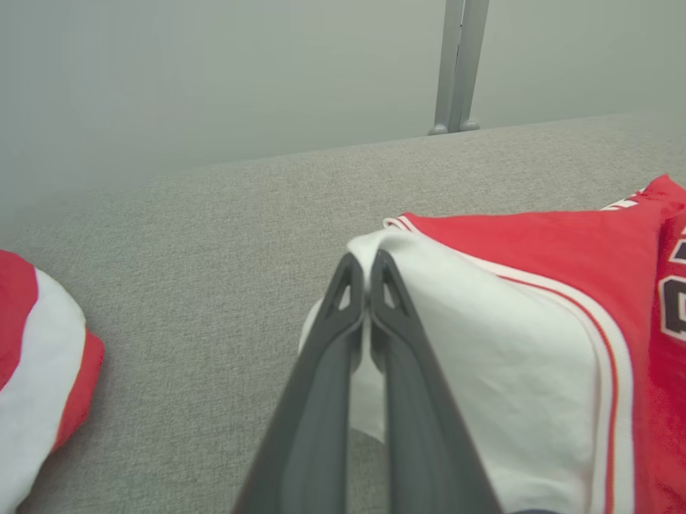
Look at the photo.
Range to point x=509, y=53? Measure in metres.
around 0.628 metres

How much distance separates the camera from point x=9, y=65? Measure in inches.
around 19.8 inches

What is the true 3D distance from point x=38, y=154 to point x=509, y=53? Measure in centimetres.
around 82.7 centimetres

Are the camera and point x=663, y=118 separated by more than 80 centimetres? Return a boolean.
false

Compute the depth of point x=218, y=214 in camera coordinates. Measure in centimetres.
around 30.1 centimetres

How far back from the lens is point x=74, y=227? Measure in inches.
around 12.2 inches

